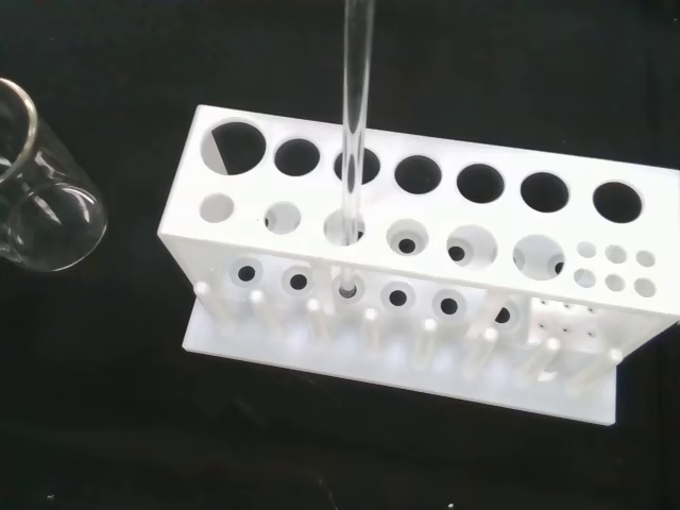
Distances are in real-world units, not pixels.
Input: Tell me the distance between point (175, 90) and point (240, 117). Roughly is fine.
Output: approximately 13 centimetres
Input: Of point (371, 122) and point (2, 117), which sits deeper in the scene?
Output: point (371, 122)
Input: distance between point (514, 341) and point (371, 122)? Roughly is fine.
Output: approximately 16 centimetres
Input: What distance separates point (240, 117) from the camera? Roughly is fine.
Output: approximately 31 centimetres
Input: How far from point (2, 117) is point (525, 58)? Roughly is fine.
Output: approximately 31 centimetres
